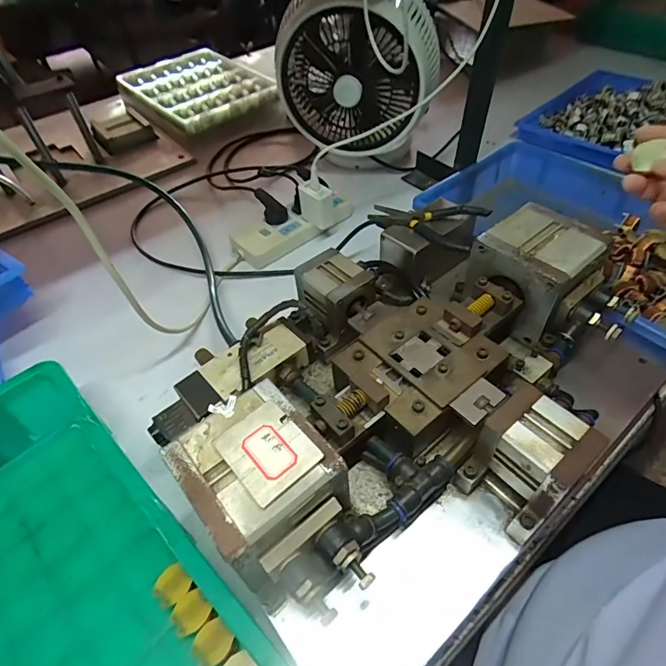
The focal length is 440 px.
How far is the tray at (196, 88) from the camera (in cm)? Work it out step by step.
Edges: (143, 118), (269, 76)
Physical span ≈ 29.9 cm
Span in pixels = √((269 − 143)² + (118 − 76)²) = 133 px
Depth = focal length × physical span / span in pixels = 440 × 29.9 / 133 = 98.9 cm
